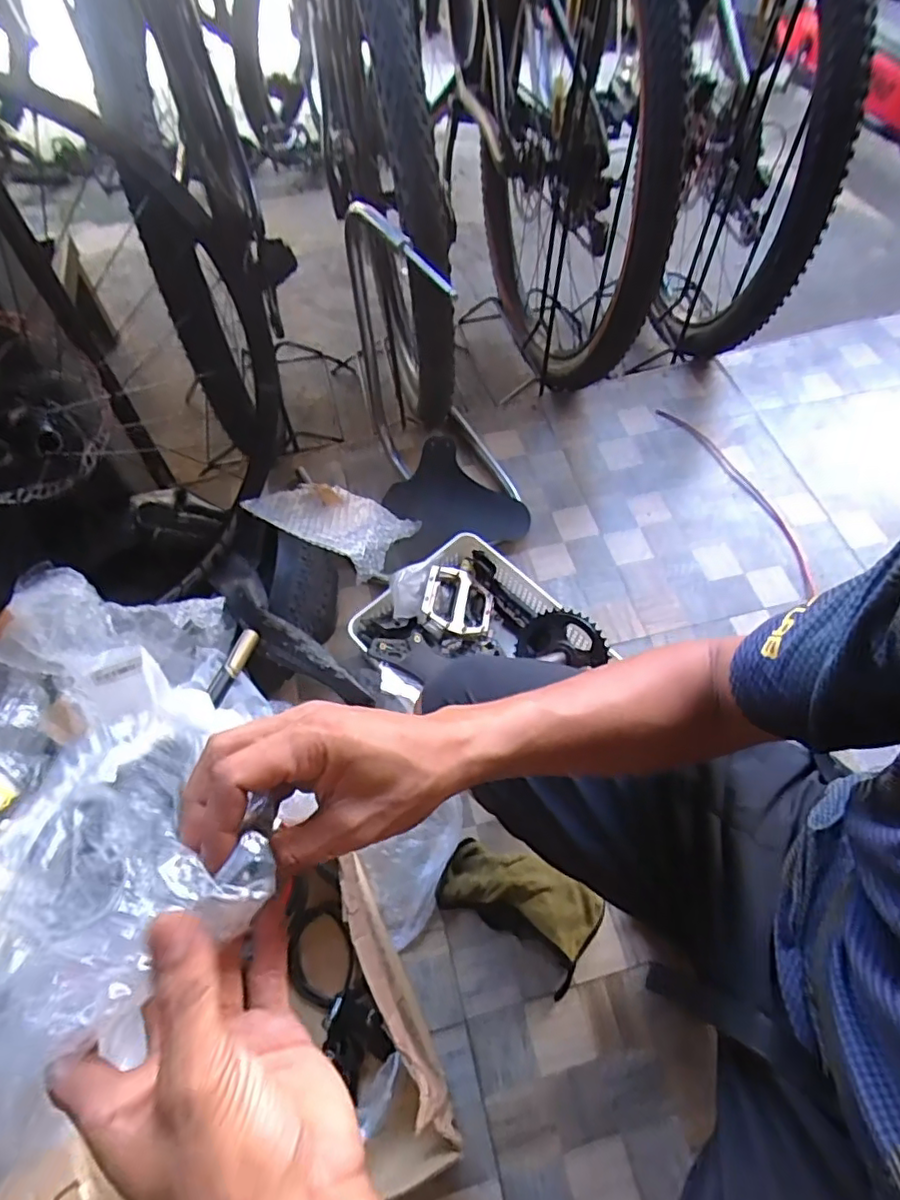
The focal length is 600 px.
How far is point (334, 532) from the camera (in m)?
0.890
